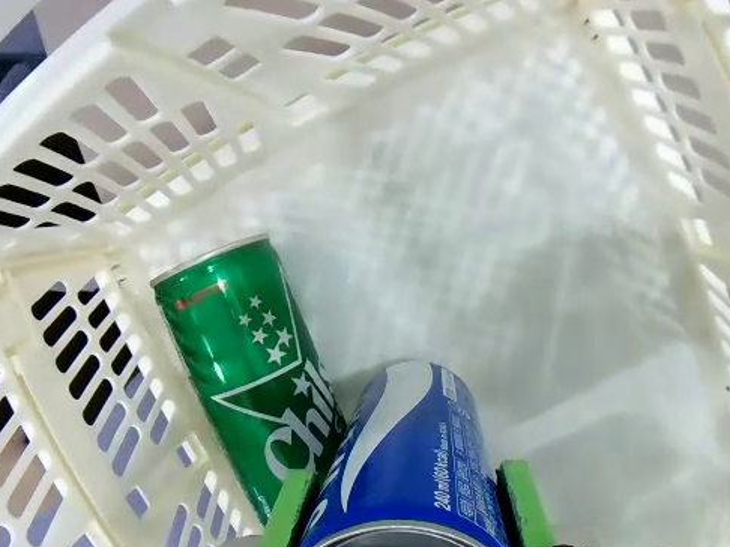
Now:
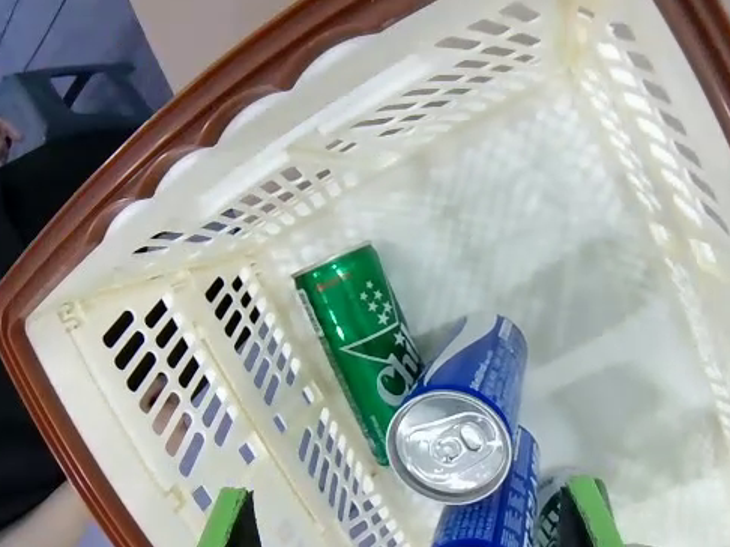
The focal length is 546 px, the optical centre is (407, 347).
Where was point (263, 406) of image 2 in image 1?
[110, 478]
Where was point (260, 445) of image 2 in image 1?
[104, 539]
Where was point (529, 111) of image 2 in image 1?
[513, 55]
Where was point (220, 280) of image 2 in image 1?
[59, 287]
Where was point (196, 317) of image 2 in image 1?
[11, 343]
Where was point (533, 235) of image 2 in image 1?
[514, 230]
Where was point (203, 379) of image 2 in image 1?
[16, 438]
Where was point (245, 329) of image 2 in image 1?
[91, 360]
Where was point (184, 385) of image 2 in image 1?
out of view
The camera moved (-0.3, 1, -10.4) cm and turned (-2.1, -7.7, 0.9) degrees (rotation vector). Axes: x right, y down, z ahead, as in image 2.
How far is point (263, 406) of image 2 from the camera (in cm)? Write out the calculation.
In image 1: (110, 478)
Lens distortion: too large to triangulate
Depth: about 29.7 cm
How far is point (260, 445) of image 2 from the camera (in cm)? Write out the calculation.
In image 1: (104, 539)
Lens distortion: too large to triangulate
Depth: about 28.3 cm
